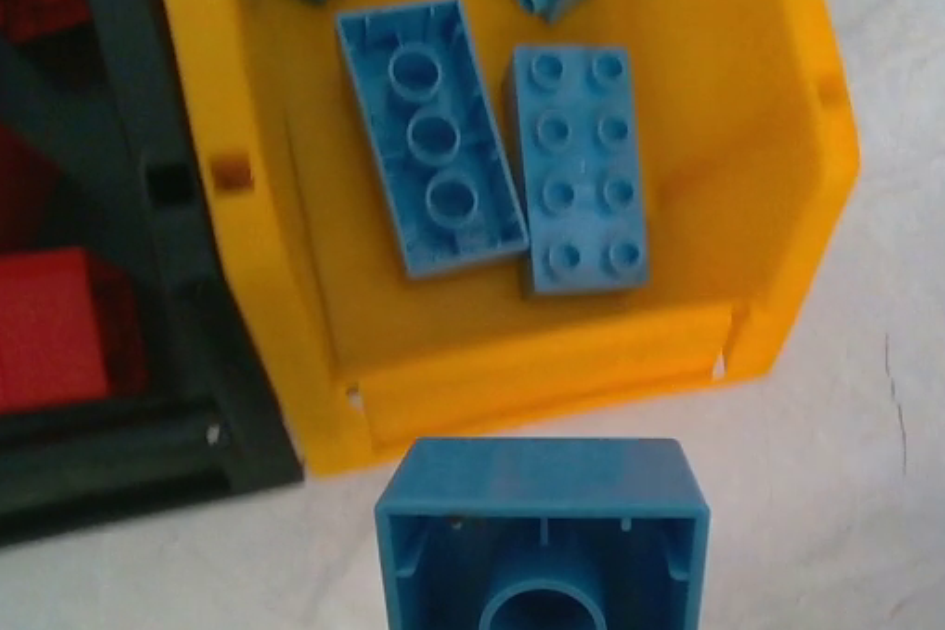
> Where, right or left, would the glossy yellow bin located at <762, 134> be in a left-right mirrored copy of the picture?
Left.
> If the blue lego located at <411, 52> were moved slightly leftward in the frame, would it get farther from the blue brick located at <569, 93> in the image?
Yes.
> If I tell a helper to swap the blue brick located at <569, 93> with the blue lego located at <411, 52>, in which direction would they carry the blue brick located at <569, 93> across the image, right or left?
Left.
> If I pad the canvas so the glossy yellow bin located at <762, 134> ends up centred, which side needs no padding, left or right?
Left.
